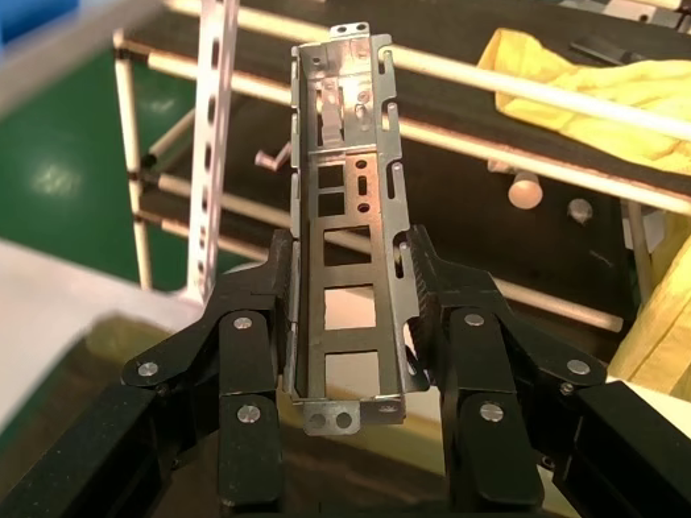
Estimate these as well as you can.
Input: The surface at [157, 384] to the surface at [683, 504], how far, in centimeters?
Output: About 8.4 centimeters apart.
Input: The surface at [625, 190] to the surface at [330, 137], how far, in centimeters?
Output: About 86.8 centimeters apart.
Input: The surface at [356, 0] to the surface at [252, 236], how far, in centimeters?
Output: About 56.4 centimeters apart.
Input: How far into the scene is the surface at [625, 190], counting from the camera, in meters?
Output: About 0.928 meters.
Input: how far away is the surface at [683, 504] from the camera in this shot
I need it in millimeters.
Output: That's 83 millimeters.
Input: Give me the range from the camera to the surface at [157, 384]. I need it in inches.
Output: That's 4.0 inches.
